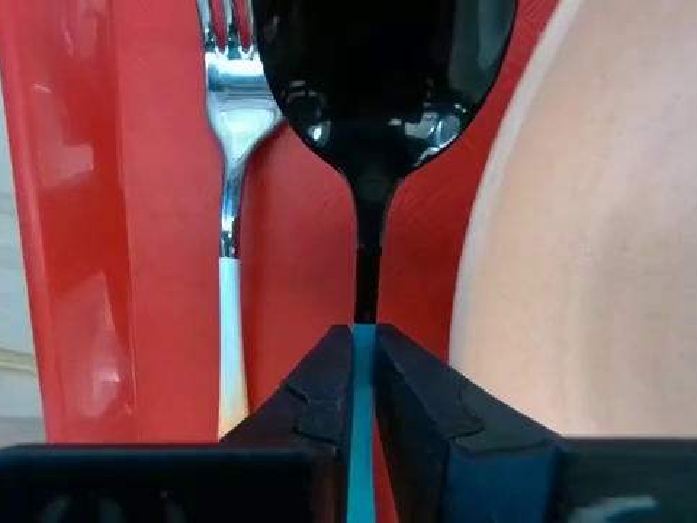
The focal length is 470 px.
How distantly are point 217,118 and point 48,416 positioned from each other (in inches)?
4.24

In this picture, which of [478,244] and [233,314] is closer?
[478,244]

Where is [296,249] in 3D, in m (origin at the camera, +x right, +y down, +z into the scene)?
(-0.014, -0.003, 0.130)

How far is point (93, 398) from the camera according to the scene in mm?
148

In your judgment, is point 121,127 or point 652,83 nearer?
point 652,83

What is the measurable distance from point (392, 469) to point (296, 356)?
5.6cm

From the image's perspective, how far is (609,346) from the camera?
0.353 feet

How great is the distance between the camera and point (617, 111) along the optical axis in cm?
9.6

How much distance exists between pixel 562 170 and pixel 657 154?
0.017 metres

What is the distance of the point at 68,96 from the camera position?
12.9 centimetres

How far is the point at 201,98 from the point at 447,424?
0.351ft

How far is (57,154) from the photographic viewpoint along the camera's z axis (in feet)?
0.423

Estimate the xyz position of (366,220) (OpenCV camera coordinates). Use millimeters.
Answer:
(4, -8, 97)

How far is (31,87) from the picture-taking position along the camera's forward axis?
0.122m

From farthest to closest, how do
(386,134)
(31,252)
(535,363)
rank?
(31,252)
(535,363)
(386,134)

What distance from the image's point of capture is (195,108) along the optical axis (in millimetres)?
129

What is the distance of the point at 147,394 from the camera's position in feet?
0.513

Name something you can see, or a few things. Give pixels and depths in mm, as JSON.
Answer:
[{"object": "spoon", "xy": [378, 87], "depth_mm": 89}]
